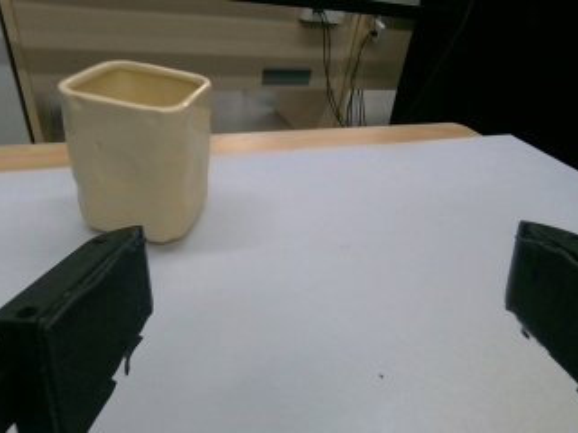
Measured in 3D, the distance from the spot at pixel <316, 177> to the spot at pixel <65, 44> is one hundred fifteen centimetres.
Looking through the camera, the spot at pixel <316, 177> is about forty-two centimetres away.
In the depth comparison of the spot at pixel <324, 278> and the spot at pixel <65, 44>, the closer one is the spot at pixel <324, 278>.
